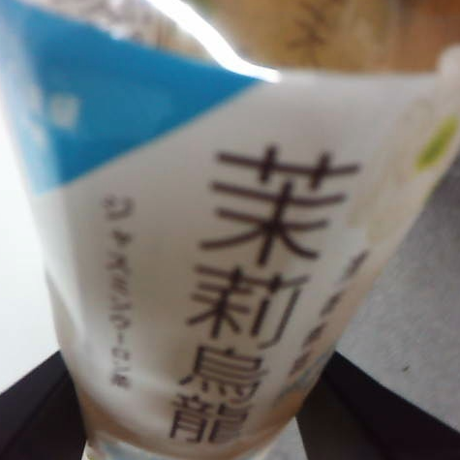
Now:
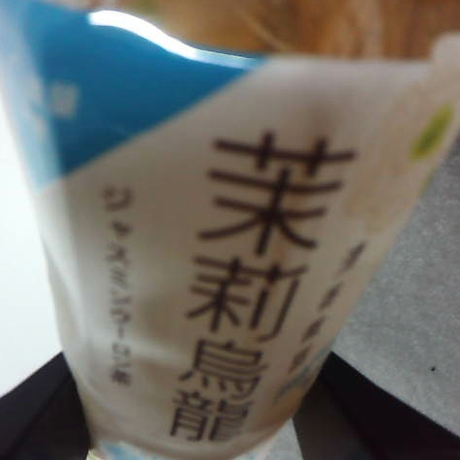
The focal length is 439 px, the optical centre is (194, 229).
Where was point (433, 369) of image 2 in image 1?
[405, 369]
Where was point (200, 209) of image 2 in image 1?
moved
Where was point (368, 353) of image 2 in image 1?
[343, 352]
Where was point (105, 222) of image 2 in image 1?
moved
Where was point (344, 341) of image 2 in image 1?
hidden
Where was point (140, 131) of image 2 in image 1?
moved
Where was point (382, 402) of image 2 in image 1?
on the gripper
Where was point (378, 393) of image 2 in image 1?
on the gripper
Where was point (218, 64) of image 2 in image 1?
moved
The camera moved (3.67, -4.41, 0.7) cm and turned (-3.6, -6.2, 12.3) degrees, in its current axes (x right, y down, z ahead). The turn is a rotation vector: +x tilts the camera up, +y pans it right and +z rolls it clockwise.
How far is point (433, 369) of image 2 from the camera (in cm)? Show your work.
Match in image 1: (405, 369)
Lens distortion: small
Without the rotation = (405, 369) rotated by (3.6, 6.2, -12.3) degrees = (487, 292)
Shift in y = 292 - 369 = -77 px
Pixels from centre = 292 - 229 = 63 px
Depth = (focal length * move down - pixels from centre * move ahead) / shift = (439 * (-4.41) - 63 * 0.7) / (-77) = (-1935.99 - 44.1) / (-77) = -1980.09 / (-77) = 25.7 cm
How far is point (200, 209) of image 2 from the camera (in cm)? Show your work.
Match in image 1: it moved, so can't triangulate
Estimated depth ≈ 4.4 cm
